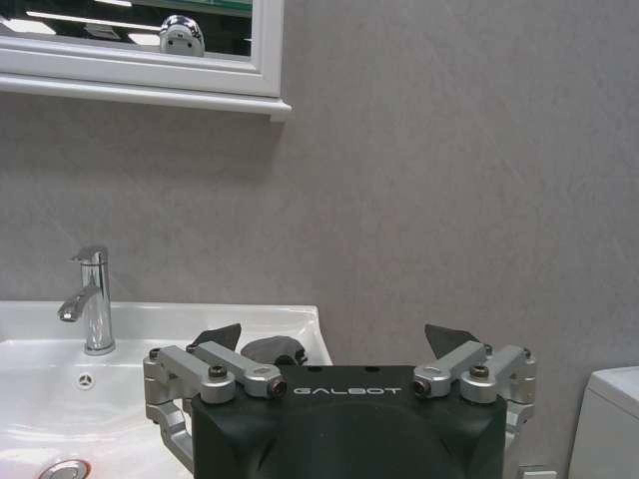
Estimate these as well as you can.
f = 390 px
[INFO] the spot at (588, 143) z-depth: 33.1in
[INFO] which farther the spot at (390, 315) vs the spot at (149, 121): The spot at (390, 315)
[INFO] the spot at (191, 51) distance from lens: 24.1in
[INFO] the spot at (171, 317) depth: 29.7in
